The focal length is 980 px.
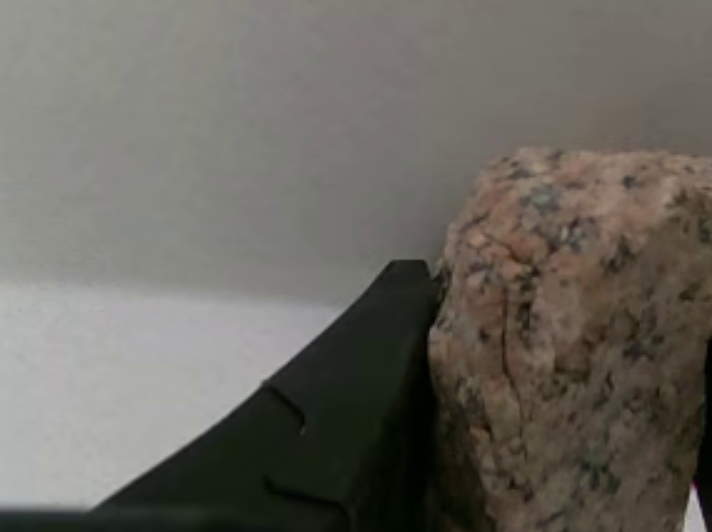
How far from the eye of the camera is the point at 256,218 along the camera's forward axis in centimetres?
11.0

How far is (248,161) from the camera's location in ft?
0.351

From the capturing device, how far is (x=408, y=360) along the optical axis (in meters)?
0.082

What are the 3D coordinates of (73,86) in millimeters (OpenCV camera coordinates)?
(-29, -19, 104)

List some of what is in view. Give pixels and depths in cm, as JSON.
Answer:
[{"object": "rock", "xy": [570, 438], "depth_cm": 8.1}]

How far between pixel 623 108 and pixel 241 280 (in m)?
0.046

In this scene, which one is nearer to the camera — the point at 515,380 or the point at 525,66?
the point at 515,380

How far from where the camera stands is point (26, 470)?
0.122 metres

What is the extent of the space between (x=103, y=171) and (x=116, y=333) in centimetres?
1.9

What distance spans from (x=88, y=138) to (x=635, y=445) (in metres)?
0.063

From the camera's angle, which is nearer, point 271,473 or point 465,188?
point 271,473

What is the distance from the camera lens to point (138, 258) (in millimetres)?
111

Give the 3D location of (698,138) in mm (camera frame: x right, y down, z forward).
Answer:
(38, -14, 106)

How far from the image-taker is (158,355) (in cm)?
11.6

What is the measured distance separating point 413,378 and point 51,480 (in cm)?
5.8

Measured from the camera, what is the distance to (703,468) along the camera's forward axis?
92mm

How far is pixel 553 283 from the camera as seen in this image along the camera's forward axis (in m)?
0.077

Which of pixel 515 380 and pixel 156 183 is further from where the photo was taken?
pixel 156 183
